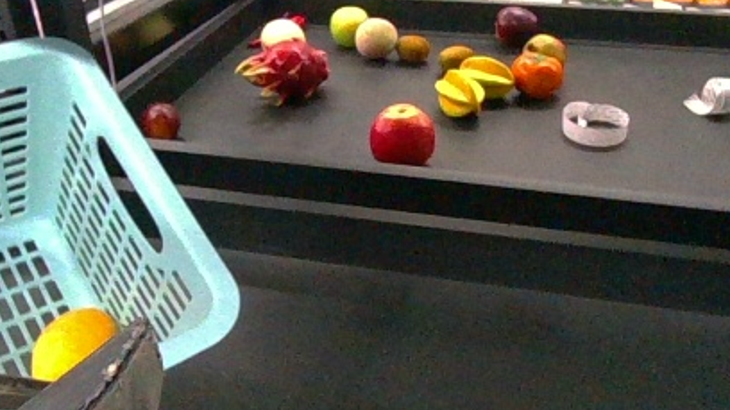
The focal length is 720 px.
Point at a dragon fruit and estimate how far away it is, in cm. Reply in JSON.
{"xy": [288, 68], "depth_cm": 121.8}
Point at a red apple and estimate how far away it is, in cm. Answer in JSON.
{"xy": [403, 138], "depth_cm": 100.6}
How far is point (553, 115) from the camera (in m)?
1.171
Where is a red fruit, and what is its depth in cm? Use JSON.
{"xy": [514, 24], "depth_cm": 144.7}
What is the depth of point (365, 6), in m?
1.605
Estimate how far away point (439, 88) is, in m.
1.175
